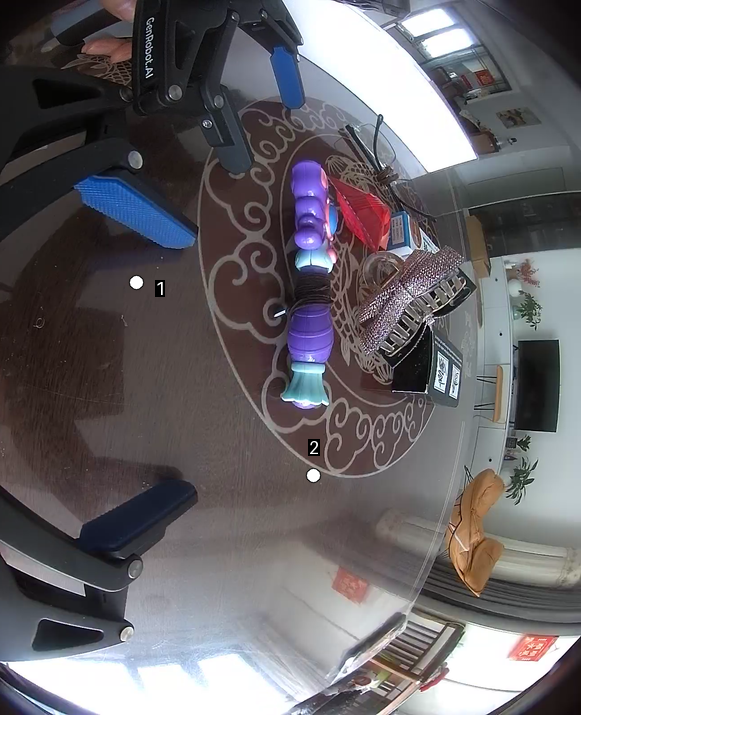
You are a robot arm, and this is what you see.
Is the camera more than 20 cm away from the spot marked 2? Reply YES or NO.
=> NO
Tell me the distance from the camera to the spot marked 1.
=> roughly 10.2 cm
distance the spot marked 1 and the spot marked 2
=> roughly 14.5 cm
